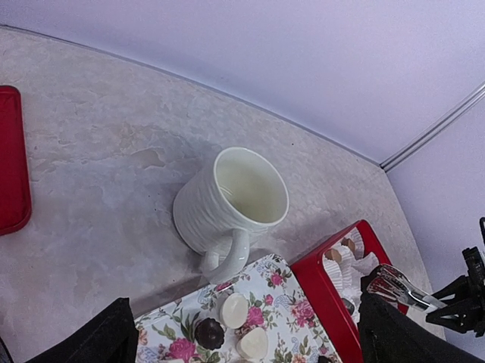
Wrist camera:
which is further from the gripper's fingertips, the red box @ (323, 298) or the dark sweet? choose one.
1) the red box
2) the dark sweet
1)
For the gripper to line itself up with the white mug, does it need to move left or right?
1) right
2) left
1)
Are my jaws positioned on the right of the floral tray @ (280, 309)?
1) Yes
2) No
2)
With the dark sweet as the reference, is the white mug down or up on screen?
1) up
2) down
1)
